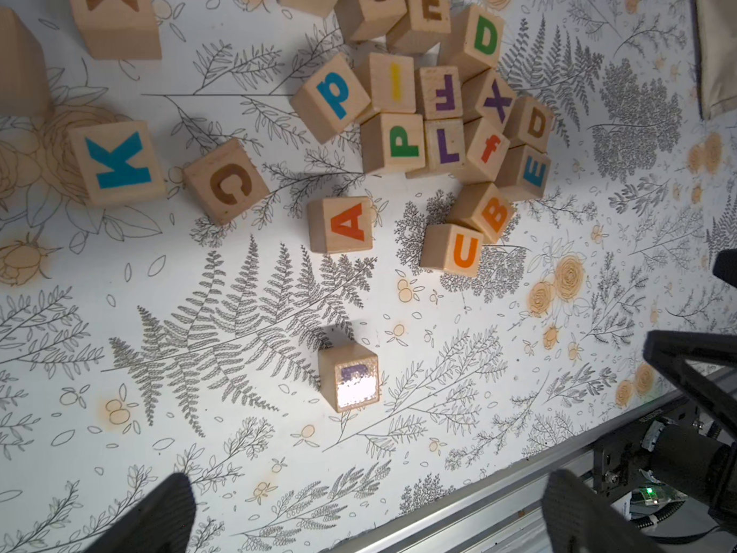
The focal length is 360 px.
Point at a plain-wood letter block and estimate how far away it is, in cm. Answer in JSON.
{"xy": [225, 183], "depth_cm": 17.5}
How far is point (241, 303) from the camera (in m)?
0.212
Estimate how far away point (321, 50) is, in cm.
21.9
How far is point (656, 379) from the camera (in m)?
0.423
